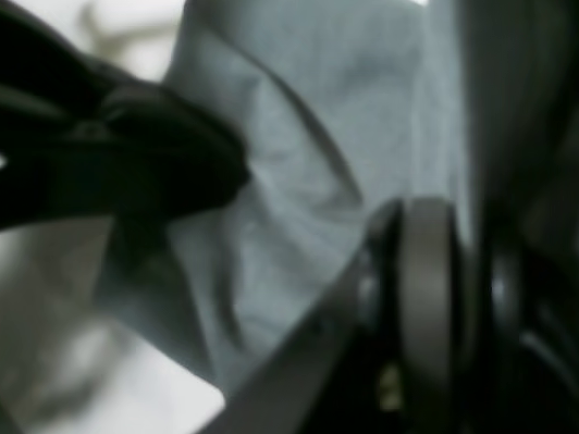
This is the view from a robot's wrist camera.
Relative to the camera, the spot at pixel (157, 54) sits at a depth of 0.31 m.
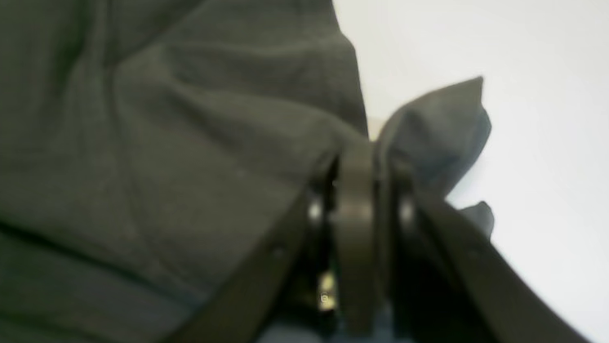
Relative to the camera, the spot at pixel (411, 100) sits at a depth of 0.19 m.
